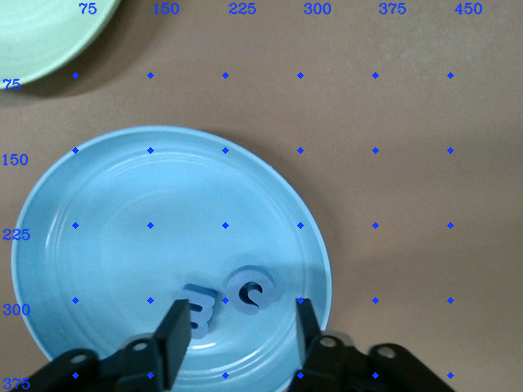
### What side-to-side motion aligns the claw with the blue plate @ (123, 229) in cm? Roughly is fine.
8 centimeters to the left

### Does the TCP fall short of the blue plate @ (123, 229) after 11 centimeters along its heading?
no

